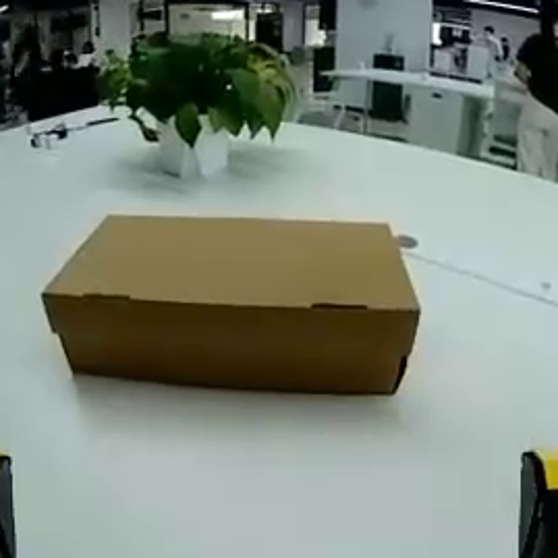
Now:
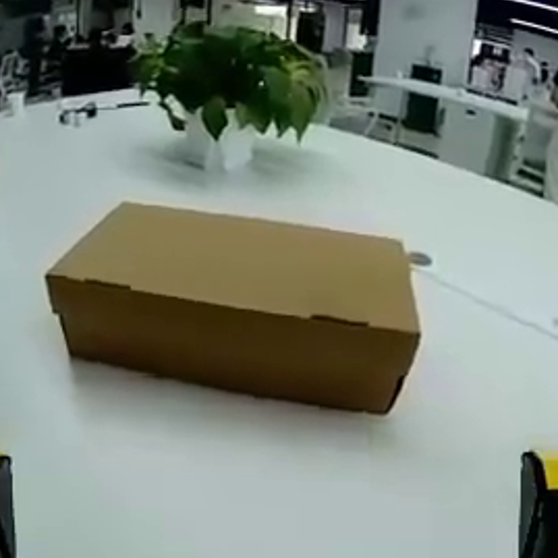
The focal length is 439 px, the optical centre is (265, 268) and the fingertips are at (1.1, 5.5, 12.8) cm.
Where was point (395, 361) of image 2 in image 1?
[397, 342]
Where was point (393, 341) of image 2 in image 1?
[394, 321]
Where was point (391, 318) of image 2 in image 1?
[388, 299]
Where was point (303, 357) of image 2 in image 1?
[305, 348]
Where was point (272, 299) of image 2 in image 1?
[269, 293]
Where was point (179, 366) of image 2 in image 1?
[181, 370]
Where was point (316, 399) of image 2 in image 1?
[320, 387]
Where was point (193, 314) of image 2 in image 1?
[193, 316]
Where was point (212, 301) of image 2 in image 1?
[211, 302]
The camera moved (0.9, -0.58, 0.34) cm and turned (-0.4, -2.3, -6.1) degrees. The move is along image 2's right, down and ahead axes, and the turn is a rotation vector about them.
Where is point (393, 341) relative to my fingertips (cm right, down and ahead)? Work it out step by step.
Same point in image 1: (394, 321)
Lens distortion: too large to triangulate
Estimated depth: about 30.0 cm
Right of the camera: about 9.1 cm
Down from the camera: about 5.2 cm
From the fingertips = (right, down, depth) - fingertips = (9.1, 5.2, 30.0) - (1.1, 5.5, 12.8) = (8.0, -0.3, 17.2) cm
Would the fingertips close on that exact spot? no
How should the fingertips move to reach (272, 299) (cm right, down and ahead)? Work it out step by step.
Same point in image 1: (269, 293)
Lens distortion: small
With the camera's turn undone = (269, 293) rotated by (0.4, 2.3, 6.1) degrees = (284, 291)
Shift in x = 284 - 272 = 12 px
Pixels from centre = 284 - 265 = 19 px
Depth = (focal length * move right - pixels from centre * move ahead) / shift = (439 * 0.9 - 19 * 0.34) / 12 = (395.1 - 6.46) / 12 = 388.64 / 12 = 32.4 cm
Right of the camera = (x - centre x) * depth / focal length = (272 - 265) * 32.4 / 439 = 0.5 cm
Down from the camera = (y - centre y) * depth / focal length = (299 - 268) * 32.4 / 439 = 2.3 cm
From the fingertips = (right, down, depth) - fingertips = (0.5, 2.3, 32.4) - (1.1, 5.5, 12.8) = (-0.6, -3.2, 19.6) cm
Would the fingertips close on that exact spot? no
